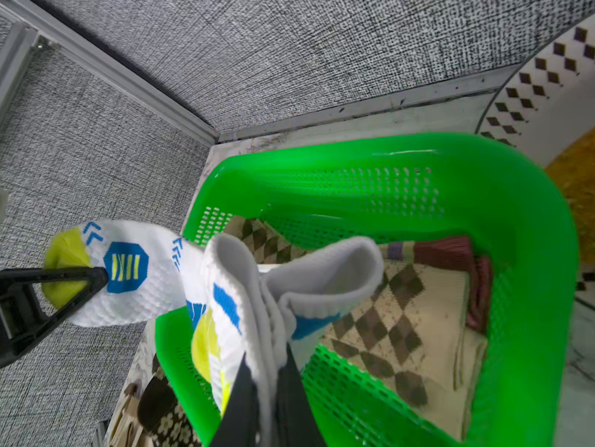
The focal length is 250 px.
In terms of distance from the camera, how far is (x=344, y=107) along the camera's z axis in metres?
0.384

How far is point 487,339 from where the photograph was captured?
0.172m

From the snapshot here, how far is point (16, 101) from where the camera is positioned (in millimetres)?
404

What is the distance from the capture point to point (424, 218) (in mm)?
227

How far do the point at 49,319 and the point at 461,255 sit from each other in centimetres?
33.2

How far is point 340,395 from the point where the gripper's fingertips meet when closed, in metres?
0.196

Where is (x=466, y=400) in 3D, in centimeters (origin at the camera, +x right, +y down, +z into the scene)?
(10.4, 10.3, 17.4)

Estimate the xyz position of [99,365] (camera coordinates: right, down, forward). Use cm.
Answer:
(-48.7, 32.4, 56.4)

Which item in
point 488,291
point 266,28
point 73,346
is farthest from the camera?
point 73,346

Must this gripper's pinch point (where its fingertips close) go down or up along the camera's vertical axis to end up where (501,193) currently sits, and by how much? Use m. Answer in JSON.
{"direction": "up", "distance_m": 0.064}

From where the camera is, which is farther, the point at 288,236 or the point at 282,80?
the point at 282,80

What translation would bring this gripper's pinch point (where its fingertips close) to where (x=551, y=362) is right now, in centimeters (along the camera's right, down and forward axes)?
(11.2, 0.3, 1.9)

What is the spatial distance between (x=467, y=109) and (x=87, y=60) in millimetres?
663

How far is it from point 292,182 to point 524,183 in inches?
7.54

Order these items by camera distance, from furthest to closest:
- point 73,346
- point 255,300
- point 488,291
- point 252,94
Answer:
point 73,346
point 252,94
point 488,291
point 255,300

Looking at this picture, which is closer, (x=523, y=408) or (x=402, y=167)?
(x=523, y=408)

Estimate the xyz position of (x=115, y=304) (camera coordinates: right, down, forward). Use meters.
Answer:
(-0.170, 0.071, 0.216)

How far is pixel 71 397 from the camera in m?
0.531

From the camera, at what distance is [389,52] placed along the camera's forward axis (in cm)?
29.1

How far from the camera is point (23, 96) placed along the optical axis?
16.13 inches

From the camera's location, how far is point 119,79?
0.498 metres

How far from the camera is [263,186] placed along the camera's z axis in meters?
0.333

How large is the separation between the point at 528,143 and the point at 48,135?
0.725 metres

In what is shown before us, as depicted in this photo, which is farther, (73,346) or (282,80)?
(73,346)

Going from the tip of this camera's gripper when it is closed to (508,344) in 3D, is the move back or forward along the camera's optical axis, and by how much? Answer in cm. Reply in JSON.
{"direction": "forward", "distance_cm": 3.9}

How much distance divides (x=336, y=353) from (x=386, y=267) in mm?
92

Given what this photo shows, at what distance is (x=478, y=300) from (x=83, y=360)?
764 millimetres
